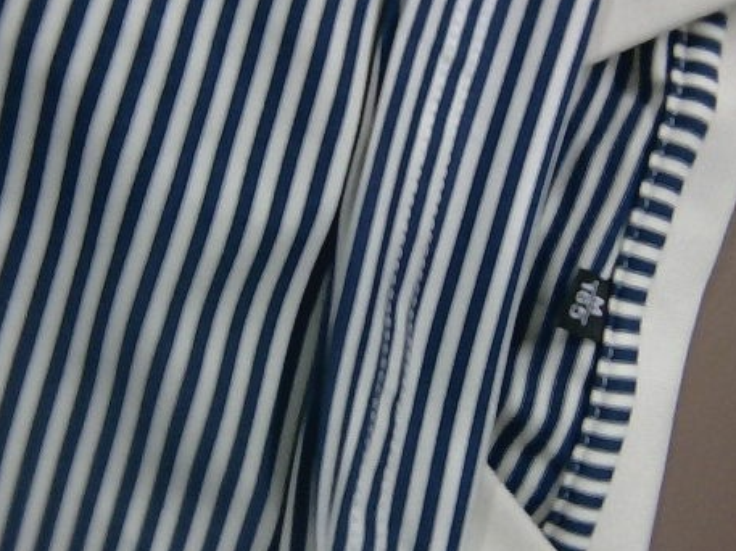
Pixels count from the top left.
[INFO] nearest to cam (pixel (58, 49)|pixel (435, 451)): Pixel (58, 49).
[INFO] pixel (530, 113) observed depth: 14.8 cm.
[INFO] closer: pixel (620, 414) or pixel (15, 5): Pixel (15, 5).
